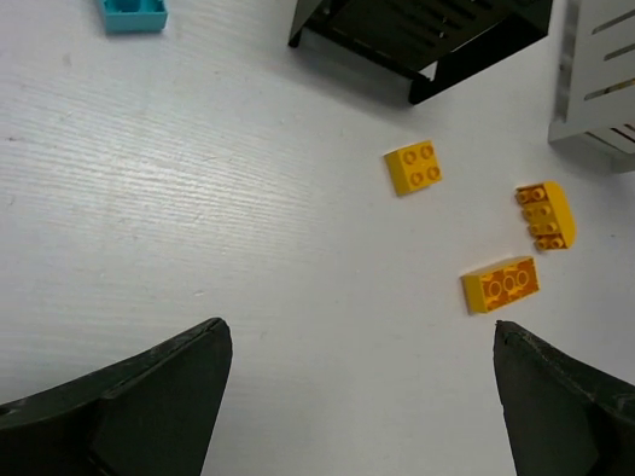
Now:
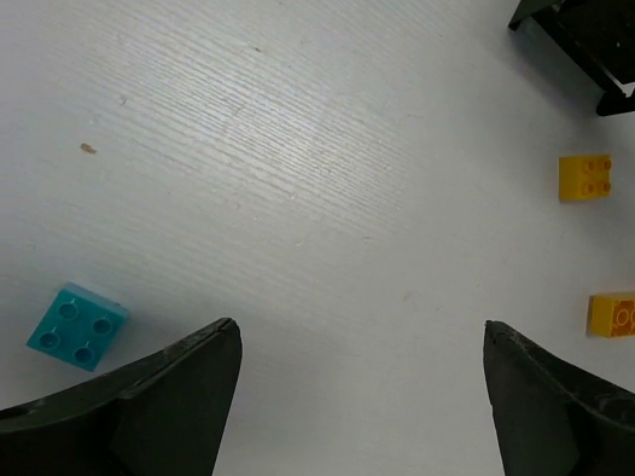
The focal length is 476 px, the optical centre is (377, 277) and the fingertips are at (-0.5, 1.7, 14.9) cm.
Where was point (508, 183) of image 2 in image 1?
[337, 194]
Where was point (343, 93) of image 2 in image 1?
[126, 157]
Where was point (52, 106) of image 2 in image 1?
out of view
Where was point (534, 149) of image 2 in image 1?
[353, 155]
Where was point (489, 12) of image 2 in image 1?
[262, 37]
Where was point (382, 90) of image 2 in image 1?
[168, 142]
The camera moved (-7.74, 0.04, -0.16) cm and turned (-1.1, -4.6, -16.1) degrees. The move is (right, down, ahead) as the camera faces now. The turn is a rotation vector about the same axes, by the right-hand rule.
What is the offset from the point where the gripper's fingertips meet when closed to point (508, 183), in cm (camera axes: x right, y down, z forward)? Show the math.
In image 1: (337, 194)
Lens distortion: small
Corrected for the turn = (337, 194) rotated by (1.1, 4.6, 16.1) degrees = (401, 182)
Disparity in x = 401 - 508 = -107 px
Pixels from centre = 401 - 377 = 24 px
Depth = (focal length * move right - pixels from centre * move ahead) / disparity = (476 * (-7.74) - 24 * (-0.16)) / (-107) = (-3684.24 - (-3.84)) / (-107) = -3680.4 / (-107) = 34.4 cm
Right of the camera ~ 9.6 cm
Down from the camera ~ -6.9 cm
From the fingertips = (right, down, depth) - fingertips = (9.6, -6.9, 34.4) - (-0.5, 1.7, 14.9) = (10.1, -8.6, 19.5) cm
If I closed now, would that point be between the fingertips? no
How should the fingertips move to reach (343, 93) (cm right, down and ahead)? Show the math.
In image 1: (126, 157)
Lens distortion: small
Corrected for the turn = (126, 157) rotated by (1.1, 4.6, 16.1) degrees = (214, 94)
Disparity in x = 214 - 343 = -129 px
Pixels from centre = 214 - 377 = -163 px
Depth = (focal length * move right - pixels from centre * move ahead) / disparity = (476 * (-7.74) - (-163) * (-0.16)) / (-129) = (-3684.24 - 26.08) / (-129) = -3710.32 / (-129) = 28.8 cm
Right of the camera = (x - centre x) * depth / focal length = (343 - 377) * 28.8 / 476 = -2.1 cm
Down from the camera = (y - centre y) * depth / focal length = (93 - 277) * 28.8 / 476 = -11.1 cm
From the fingertips = (right, down, depth) - fingertips = (-2.1, -11.1, 28.8) - (-0.5, 1.7, 14.9) = (-1.6, -12.8, 13.9) cm
If I closed now, would that point be between the fingertips? no
